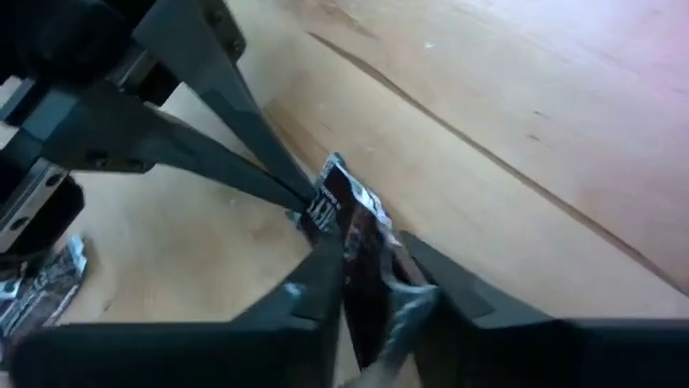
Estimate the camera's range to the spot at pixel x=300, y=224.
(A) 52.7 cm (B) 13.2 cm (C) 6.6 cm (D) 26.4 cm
(B)

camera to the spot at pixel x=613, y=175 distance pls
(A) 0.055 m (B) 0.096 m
(B)

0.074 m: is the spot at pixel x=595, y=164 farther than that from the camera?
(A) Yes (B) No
(A)

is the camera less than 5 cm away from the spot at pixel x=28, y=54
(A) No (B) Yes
(A)

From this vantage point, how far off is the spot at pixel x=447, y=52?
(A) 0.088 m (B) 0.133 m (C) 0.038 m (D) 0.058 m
(B)

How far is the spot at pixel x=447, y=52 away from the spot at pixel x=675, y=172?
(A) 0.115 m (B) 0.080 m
(B)

